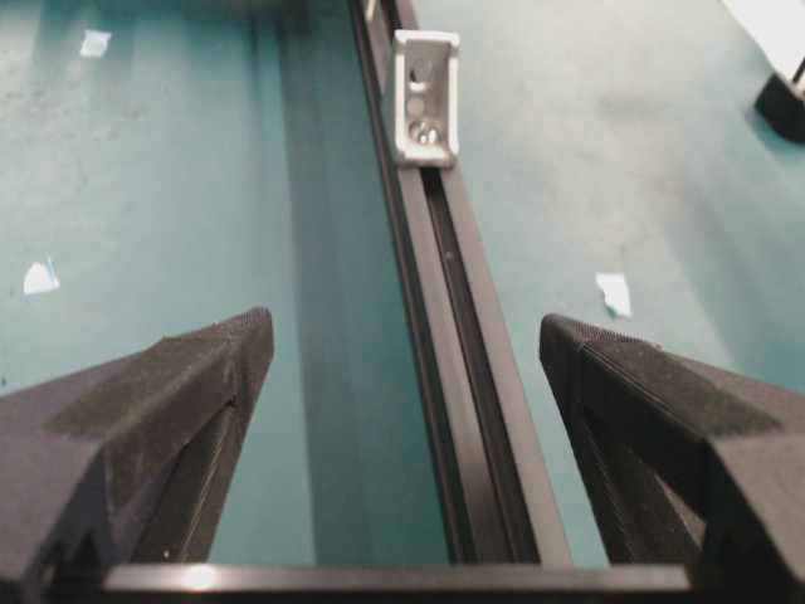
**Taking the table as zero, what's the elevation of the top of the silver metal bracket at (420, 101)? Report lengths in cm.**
6.3 cm.

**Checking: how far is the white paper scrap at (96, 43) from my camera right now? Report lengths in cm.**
31.4 cm.

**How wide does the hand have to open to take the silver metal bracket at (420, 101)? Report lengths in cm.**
2.1 cm.

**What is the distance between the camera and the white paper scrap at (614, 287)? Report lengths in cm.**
26.6 cm.

